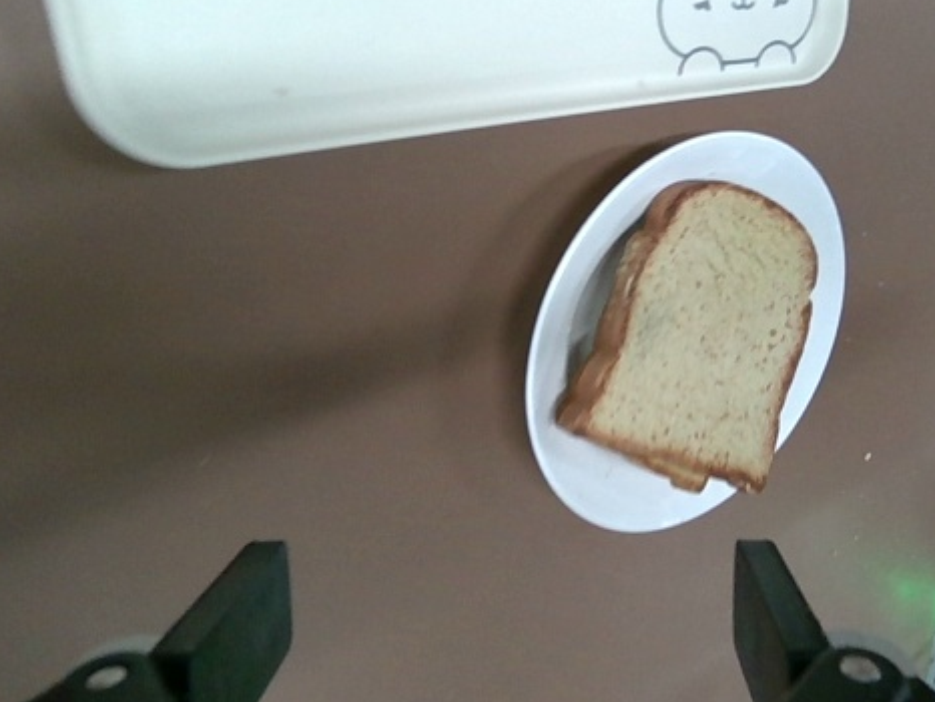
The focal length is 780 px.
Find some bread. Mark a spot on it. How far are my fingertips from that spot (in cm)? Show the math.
Where the fingertips would meet: pixel (513, 559), depth ≈ 16.4 cm
Bread: pixel (683, 382), depth ≈ 37.4 cm
Forward = object depth − fingertip depth = 37.4 − 16.4 = 21.0 cm
Right of the fingertips ≈ 6.8 cm
Down from the fingertips ≈ -0.6 cm
Total distance = √(forward² + right² + down²) = √(21.0² + 6.8² + (-0.6)²) = 22.1 cm
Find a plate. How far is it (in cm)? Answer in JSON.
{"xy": [610, 492], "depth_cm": 41.7}
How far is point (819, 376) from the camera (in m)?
0.517
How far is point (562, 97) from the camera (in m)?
0.357
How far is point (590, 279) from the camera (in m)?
0.377
